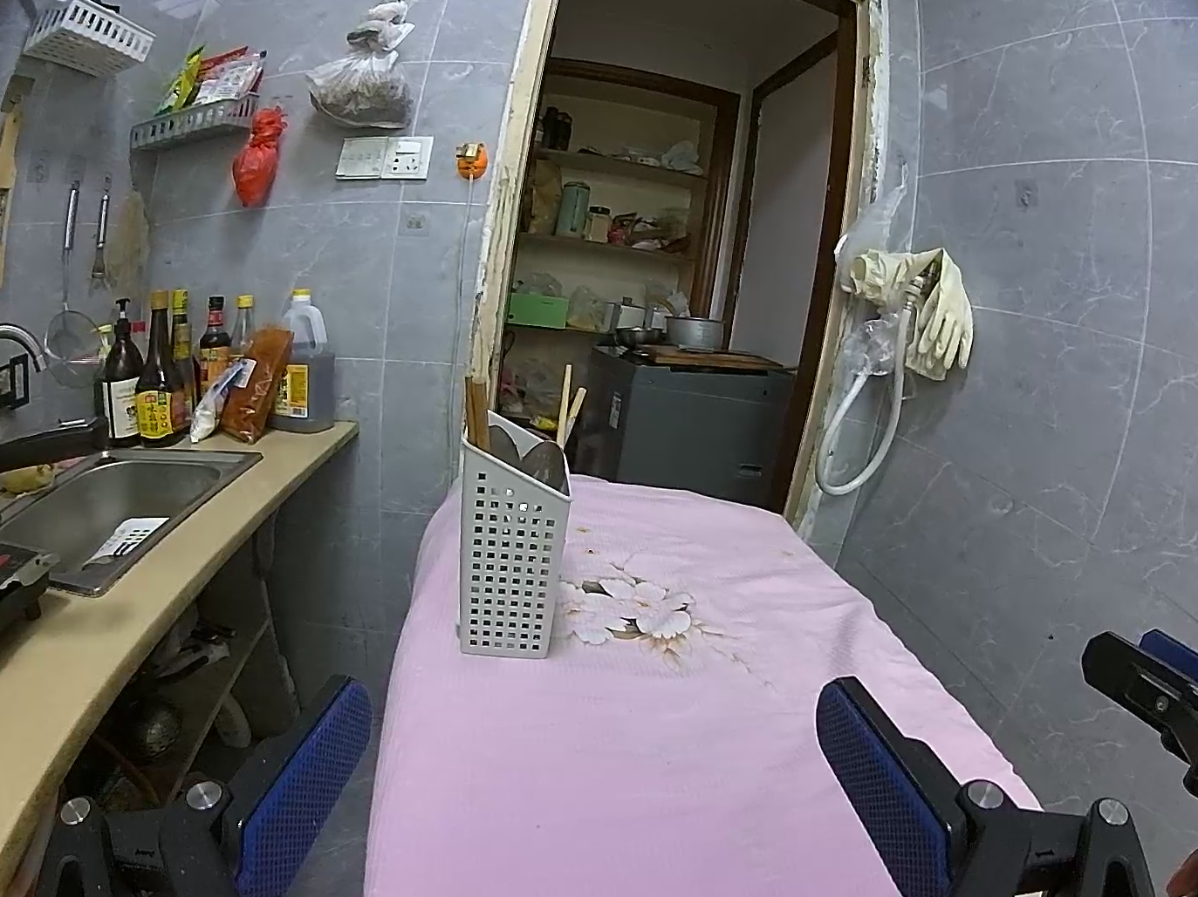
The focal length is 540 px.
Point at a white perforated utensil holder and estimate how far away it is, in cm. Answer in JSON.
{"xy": [513, 516], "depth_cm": 35.8}
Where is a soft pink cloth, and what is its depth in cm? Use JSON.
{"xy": [619, 851], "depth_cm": 25.8}
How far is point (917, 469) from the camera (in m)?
0.918
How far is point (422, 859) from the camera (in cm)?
23.2
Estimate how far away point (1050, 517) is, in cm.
59.5
